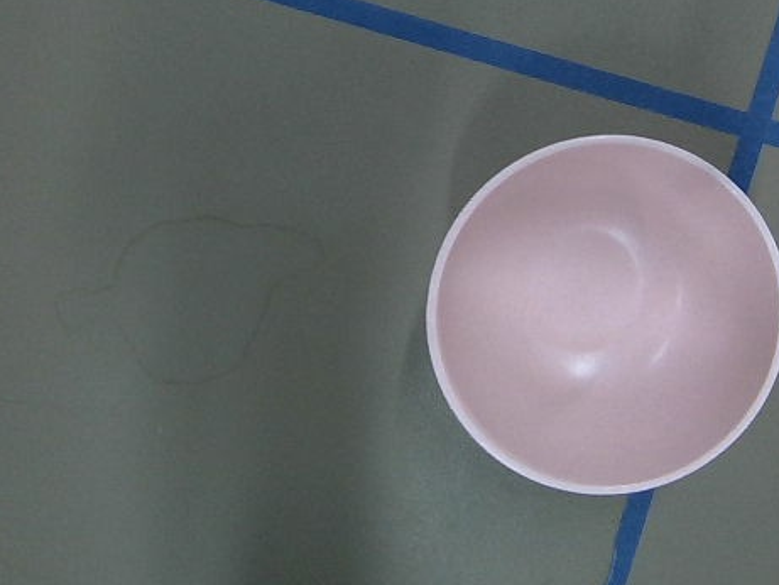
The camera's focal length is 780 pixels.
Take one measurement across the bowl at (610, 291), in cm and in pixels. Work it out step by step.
Actual size ≈ 12.4 cm
Edge pixels: (607, 136), (607, 492)
Apparent size = 492 - 136 = 356 px
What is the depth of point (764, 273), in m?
0.27
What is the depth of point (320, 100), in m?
0.31
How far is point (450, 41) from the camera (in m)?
0.31
